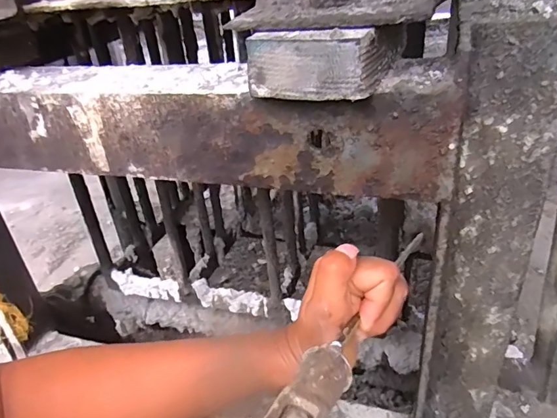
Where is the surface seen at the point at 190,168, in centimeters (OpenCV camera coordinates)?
(-5.5, -2.5, 27.7)

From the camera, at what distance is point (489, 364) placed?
352 millimetres

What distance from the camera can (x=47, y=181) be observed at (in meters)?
1.45

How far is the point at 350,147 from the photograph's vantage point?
23.4cm

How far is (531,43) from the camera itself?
9.09 inches

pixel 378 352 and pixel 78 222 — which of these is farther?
pixel 78 222

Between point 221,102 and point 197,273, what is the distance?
1.128 feet

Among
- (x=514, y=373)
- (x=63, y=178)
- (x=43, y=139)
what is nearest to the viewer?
(x=43, y=139)

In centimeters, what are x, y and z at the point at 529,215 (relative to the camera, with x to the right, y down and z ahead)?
(15.6, 0.4, 28.0)

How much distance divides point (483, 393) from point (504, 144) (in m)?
0.22

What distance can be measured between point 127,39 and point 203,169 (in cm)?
18.6

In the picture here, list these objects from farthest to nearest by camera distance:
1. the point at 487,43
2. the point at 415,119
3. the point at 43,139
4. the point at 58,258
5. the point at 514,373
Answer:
the point at 58,258, the point at 514,373, the point at 43,139, the point at 487,43, the point at 415,119

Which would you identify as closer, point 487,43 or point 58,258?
point 487,43

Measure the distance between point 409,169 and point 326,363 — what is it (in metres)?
0.10

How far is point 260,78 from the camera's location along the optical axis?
0.22 meters

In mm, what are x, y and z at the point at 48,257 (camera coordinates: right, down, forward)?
(-570, 120, 1111)

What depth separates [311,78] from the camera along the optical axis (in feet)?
0.68

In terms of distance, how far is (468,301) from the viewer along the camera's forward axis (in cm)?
32.7

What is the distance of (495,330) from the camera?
1.092 ft

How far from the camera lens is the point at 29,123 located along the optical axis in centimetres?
29.9

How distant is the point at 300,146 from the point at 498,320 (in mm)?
206

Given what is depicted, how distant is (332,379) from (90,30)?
42.2 centimetres

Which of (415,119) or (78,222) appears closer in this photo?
(415,119)
